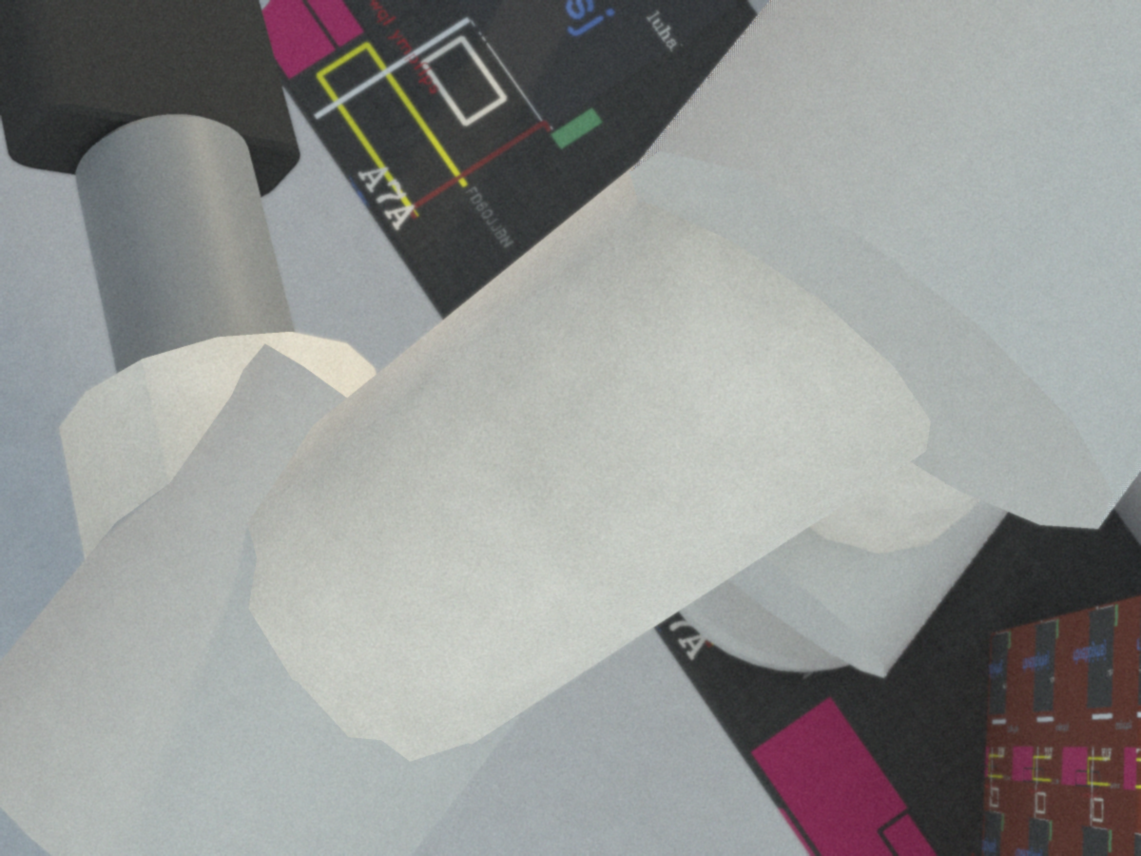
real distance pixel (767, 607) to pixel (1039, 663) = 12.2 centimetres.
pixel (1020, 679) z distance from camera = 77.4 centimetres.
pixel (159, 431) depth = 43.3 centimetres.
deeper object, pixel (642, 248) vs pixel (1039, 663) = Pixel (1039, 663).
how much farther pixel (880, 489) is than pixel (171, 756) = 12.0 centimetres.
